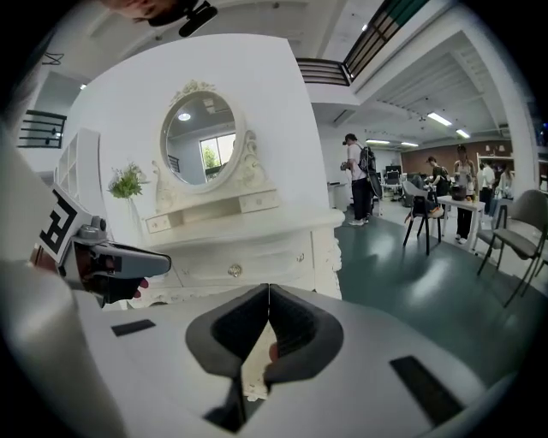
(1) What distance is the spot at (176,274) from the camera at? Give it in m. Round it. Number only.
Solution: 0.32
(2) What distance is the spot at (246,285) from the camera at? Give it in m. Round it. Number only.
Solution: 0.32
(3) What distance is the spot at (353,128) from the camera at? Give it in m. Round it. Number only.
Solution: 2.85
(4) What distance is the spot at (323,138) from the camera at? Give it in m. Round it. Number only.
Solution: 2.88
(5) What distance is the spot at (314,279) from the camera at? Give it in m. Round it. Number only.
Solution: 0.35
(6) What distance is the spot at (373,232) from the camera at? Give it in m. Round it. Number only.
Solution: 1.72
